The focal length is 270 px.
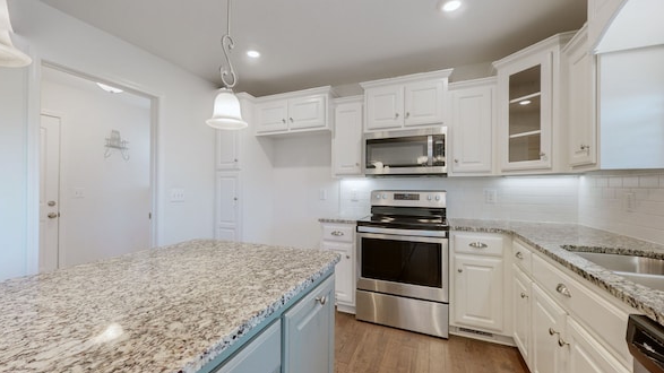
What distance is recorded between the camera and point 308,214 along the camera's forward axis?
3.24 meters

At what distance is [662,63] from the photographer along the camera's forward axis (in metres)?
1.43

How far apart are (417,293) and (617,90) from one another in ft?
5.85

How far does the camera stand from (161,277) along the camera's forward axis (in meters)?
0.93

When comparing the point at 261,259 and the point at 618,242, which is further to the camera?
the point at 618,242

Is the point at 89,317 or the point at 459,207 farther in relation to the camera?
the point at 459,207

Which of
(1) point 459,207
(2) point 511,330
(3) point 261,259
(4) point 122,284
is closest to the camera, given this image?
(4) point 122,284

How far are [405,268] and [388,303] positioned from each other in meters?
0.34

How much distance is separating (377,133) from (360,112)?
0.32m

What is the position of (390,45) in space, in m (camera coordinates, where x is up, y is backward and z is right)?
(1.18, -2.27, 0.48)

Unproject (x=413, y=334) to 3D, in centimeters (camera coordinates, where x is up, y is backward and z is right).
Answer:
(-122, -226, 66)

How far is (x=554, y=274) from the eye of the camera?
1386 mm

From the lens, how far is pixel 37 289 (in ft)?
2.62

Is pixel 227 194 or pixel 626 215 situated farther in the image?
pixel 227 194

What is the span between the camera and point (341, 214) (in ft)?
9.91

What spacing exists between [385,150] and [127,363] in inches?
93.1

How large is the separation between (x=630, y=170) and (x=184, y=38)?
3.16 m

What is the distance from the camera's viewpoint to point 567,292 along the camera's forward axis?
126cm

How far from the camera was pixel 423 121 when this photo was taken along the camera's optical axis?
246 centimetres

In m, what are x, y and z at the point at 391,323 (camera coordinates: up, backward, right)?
(-1.17, -2.32, 0.50)

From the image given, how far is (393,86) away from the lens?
2539 millimetres

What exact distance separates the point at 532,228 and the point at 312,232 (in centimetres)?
208

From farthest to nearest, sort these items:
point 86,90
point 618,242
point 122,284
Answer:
point 86,90, point 618,242, point 122,284
